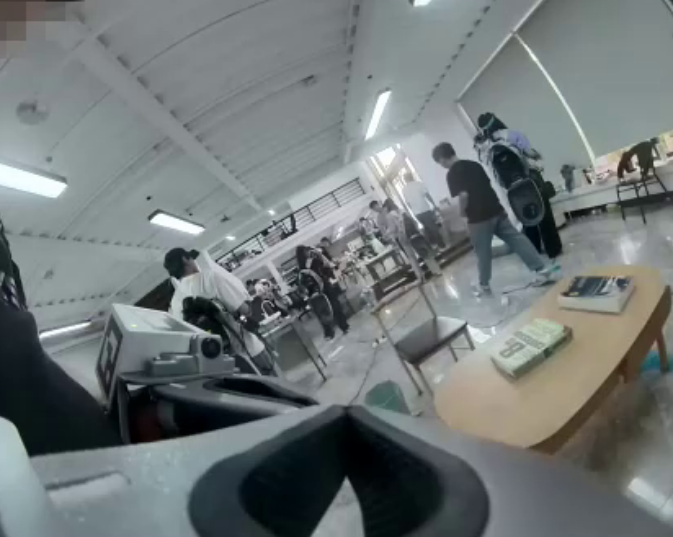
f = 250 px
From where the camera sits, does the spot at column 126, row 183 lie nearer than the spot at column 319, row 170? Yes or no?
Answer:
Yes.
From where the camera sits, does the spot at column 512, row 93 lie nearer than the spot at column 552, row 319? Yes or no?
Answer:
No.
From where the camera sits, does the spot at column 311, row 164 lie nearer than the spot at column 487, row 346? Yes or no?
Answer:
No.
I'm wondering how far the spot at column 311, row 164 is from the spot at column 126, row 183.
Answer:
approx 3.03 meters
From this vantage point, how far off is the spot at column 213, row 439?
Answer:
Somewhere near 0.06 meters.
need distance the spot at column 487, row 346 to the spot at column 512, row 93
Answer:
Looks like 3.94 meters.
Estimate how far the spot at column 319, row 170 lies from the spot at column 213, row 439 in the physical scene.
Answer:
Looks like 4.98 meters.
